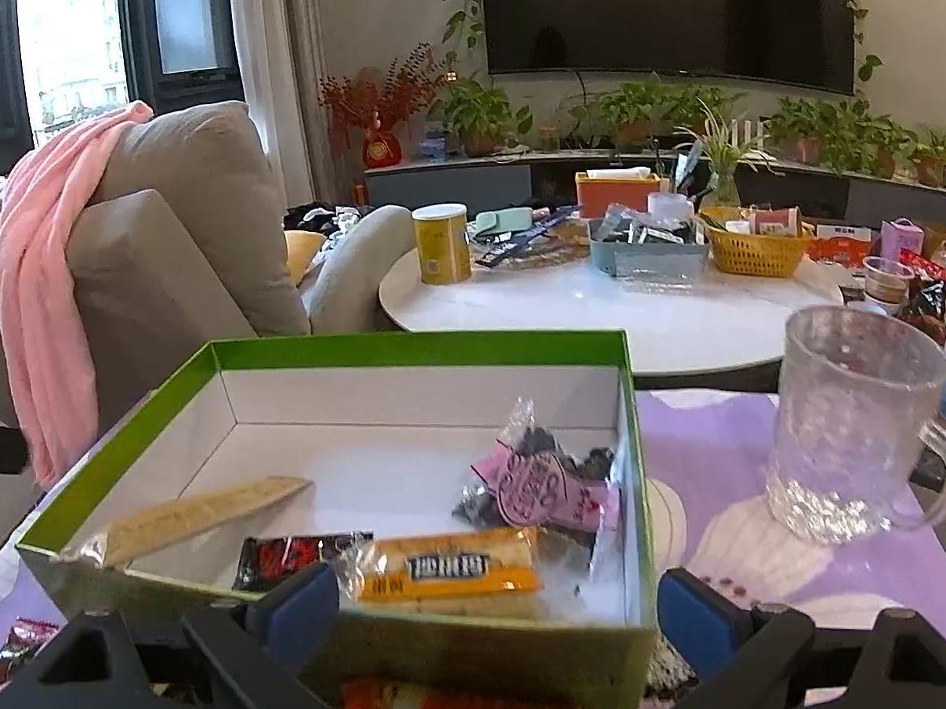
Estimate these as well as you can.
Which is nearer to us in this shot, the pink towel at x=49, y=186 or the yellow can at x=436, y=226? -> the pink towel
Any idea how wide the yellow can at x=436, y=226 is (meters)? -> 0.08 m
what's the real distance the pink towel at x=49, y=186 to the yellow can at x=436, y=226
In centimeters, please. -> 57 cm
